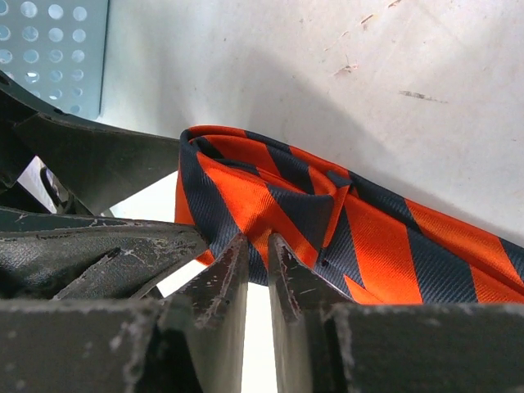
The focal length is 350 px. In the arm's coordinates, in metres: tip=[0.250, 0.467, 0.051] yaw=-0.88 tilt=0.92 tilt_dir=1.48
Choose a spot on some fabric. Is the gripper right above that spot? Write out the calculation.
Fabric: at (396, 253)
Going straight down, the gripper lands at: (256, 239)
Error right in the image ≈ 0.048 m
Error up in the image ≈ -0.002 m
Image right, in the arm's axes = (cos(yaw), sin(yaw)) = (cos(-0.88), sin(-0.88)) = (0.637, -0.771)
Image up, in the arm's axes = (-sin(yaw), cos(yaw)) = (0.771, 0.637)
Move = error right * image right + error up * image up = 0.048 * (0.637, -0.771) + (-0.002) * (0.771, 0.637) = (0.029, -0.038) m
Goal = tip + move = (0.250, 0.467) + (0.029, -0.038) = (0.279, 0.429) m
Length of the move = sqrt(0.029^2 + (-0.038)^2) = 0.048 m
Lined up (within 0.02 m)? 0.048 >= 0.02, so no
